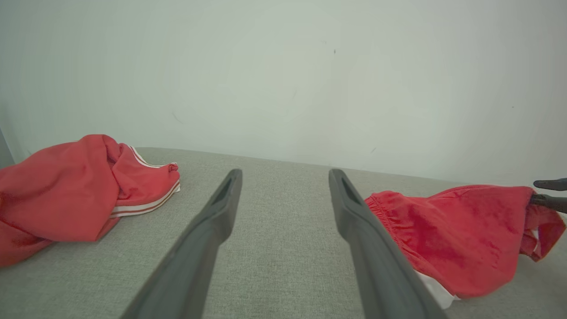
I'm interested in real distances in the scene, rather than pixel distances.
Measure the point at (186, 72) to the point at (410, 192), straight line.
I'd say 54.7 cm.

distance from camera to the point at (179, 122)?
I'd say 56.1 cm.

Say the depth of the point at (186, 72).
51.1 cm from the camera.

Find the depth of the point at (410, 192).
Close to 39.7 cm.

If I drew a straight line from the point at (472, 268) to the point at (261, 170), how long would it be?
roughly 30.3 cm

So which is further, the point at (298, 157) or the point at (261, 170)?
The farther one is the point at (298, 157).

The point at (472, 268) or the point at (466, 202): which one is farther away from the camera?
The point at (466, 202), by depth.

